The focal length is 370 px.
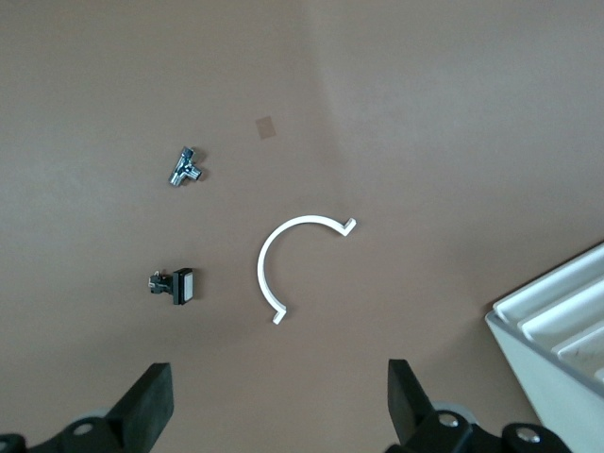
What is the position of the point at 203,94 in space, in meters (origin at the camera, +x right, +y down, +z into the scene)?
(-0.150, -0.200, 0.537)

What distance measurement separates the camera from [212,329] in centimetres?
58.0

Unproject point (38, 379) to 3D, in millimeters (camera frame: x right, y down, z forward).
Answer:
(-426, 239, 579)

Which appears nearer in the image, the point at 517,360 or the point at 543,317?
the point at 543,317

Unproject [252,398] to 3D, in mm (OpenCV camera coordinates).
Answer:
(-86, 275, 595)

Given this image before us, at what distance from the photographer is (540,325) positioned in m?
0.511

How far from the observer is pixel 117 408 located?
0.116 meters

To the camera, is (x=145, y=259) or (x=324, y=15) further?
(x=145, y=259)

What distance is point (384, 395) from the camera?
1.971 ft

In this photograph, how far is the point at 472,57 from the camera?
21.36 inches

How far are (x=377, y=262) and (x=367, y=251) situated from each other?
24 mm

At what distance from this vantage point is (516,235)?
0.577 meters

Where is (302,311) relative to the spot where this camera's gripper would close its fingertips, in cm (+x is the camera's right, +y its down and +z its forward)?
(0.6, 6.7, 41.7)

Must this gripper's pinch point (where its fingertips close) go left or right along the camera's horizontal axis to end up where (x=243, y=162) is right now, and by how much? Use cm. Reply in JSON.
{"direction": "left", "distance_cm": 8.1}

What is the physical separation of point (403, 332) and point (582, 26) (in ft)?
1.754

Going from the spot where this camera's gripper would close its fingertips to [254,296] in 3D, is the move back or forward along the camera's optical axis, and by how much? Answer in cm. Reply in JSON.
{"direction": "forward", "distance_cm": 41.2}

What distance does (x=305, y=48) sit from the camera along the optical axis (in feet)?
1.753

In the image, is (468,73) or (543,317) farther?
(468,73)

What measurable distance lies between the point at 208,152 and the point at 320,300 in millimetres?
286

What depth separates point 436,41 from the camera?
0.539 metres

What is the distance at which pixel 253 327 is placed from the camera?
0.582 m

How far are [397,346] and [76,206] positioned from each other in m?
0.547

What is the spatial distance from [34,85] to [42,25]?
0.279 ft

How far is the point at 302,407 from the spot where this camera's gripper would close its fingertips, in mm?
492
